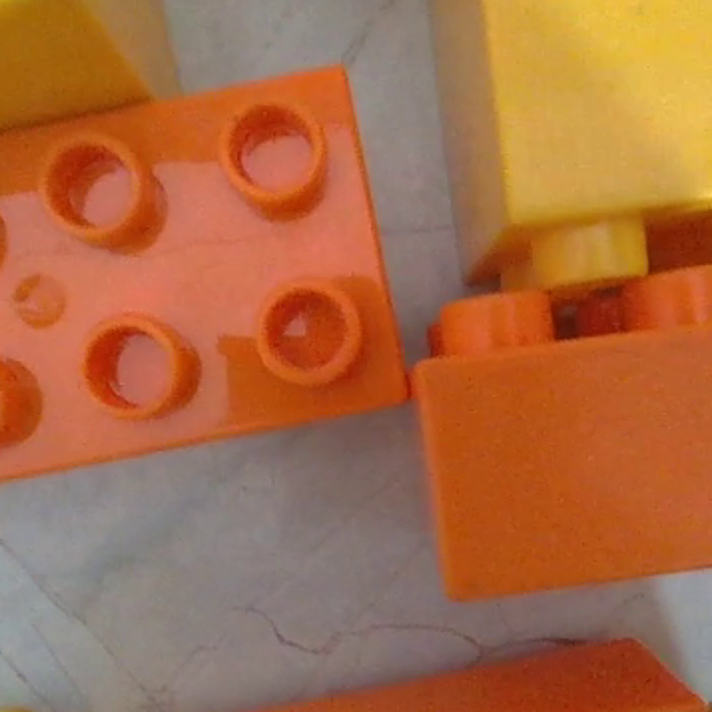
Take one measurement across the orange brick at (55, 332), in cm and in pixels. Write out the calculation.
Physical span ≈ 3.0 cm
Edge pixels: (15, 129), (81, 464)
Span in the image = √((81 − 15)² + (464 − 129)²) = 341 px
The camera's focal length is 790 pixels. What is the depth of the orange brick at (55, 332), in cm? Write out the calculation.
Depth = focal length × physical span ÷ span in the image = 790 × 3.0 ÷ 341 = 7.0 cm
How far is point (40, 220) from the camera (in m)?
0.07
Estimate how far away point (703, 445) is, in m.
0.06
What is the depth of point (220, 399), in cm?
7.1
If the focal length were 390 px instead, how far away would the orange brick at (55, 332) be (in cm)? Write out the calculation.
Depth = focal length × physical span ÷ span in the image = 390 × 3.0 ÷ 341 = 3.4 cm
